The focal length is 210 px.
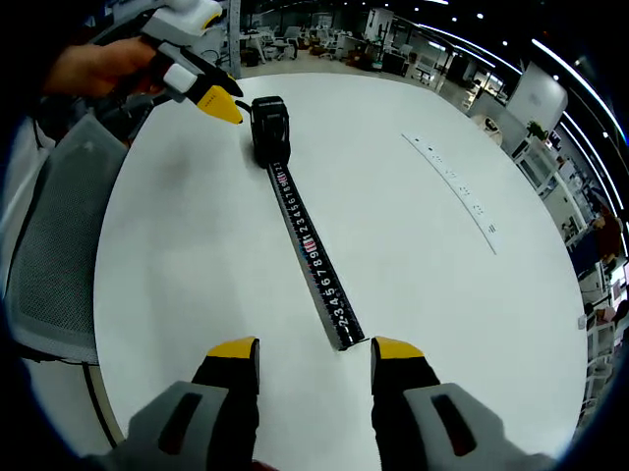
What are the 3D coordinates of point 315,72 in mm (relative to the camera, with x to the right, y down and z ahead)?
(-40, -2915, 2672)

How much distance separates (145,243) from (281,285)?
0.578ft

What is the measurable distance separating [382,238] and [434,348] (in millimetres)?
136

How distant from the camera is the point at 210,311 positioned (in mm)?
166

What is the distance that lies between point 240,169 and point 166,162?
0.145 metres

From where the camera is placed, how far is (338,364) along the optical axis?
158mm

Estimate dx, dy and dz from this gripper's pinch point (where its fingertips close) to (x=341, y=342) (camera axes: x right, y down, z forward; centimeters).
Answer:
(1.5, 2.0, 2.9)

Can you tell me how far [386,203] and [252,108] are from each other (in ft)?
0.700

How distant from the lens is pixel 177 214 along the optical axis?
21.1 centimetres

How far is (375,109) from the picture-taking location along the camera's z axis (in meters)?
0.411

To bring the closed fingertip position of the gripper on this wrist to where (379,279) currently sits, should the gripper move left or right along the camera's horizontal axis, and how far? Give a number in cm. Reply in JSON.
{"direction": "right", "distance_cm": 5.8}

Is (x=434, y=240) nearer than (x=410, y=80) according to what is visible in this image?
Yes

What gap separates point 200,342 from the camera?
150 mm

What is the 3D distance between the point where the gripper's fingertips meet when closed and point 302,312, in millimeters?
56

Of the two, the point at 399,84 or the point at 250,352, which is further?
the point at 399,84

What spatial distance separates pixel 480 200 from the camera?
29.9 centimetres

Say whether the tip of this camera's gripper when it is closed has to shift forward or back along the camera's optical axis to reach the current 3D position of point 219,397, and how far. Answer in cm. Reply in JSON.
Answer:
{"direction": "back", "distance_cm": 7.5}

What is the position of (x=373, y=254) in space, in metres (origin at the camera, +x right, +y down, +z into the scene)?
(0.059, 0.013, 0.215)

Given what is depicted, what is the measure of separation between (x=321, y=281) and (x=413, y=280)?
103 mm

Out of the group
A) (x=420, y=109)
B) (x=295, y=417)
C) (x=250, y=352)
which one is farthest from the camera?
(x=420, y=109)

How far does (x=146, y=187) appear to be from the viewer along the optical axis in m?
0.226

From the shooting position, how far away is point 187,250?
0.191 metres

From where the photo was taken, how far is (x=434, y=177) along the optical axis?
0.304m

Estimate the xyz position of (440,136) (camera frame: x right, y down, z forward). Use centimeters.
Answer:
(30.3, -26.2, 40.2)

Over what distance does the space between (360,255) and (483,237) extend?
0.222 meters

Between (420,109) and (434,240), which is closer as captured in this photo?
(434,240)

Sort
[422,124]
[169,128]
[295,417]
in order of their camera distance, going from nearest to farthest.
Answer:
[295,417] < [169,128] < [422,124]
